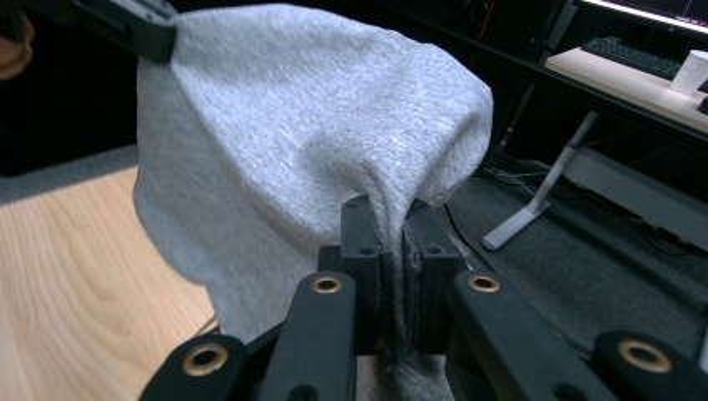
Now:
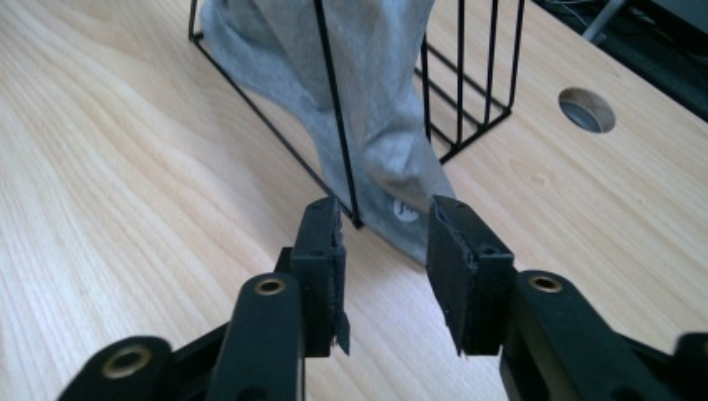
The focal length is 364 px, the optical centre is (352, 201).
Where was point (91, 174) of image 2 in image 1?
out of view
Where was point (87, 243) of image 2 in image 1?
out of view
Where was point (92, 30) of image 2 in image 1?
[115, 347]
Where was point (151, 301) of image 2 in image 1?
out of view
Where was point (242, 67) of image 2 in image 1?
hidden
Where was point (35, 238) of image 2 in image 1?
out of view
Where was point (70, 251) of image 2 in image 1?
out of view
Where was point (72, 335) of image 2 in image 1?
out of view
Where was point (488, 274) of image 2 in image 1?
on the gripper
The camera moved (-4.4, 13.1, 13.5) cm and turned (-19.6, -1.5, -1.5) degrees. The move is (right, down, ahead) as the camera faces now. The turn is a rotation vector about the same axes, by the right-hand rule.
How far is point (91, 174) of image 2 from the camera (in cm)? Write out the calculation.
In image 1: out of view, so can't triangulate
Depth by eye ≈ 20.5 cm
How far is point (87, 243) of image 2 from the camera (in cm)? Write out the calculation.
In image 1: out of view, so can't triangulate
Depth by eye ≈ 18.6 cm
